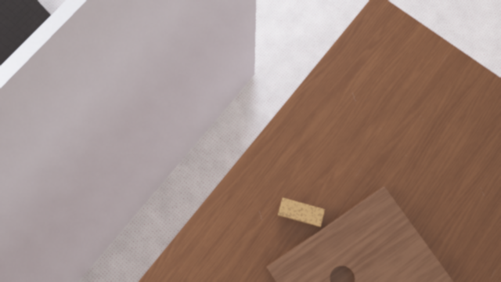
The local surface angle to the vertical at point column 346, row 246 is 90 deg.
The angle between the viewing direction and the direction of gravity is 12 deg.
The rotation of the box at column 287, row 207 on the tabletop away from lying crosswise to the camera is 16 deg.
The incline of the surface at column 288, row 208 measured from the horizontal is 0 deg.
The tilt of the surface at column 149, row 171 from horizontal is 90 deg.
